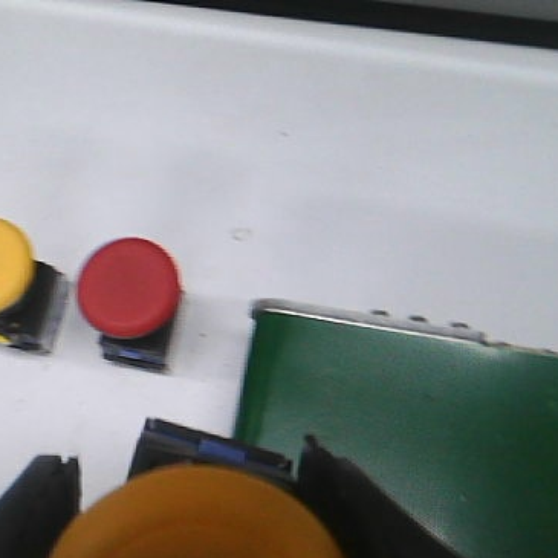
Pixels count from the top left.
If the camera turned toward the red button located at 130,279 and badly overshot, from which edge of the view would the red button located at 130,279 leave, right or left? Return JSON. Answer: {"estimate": "right"}
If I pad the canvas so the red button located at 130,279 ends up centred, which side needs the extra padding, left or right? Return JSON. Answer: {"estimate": "left"}
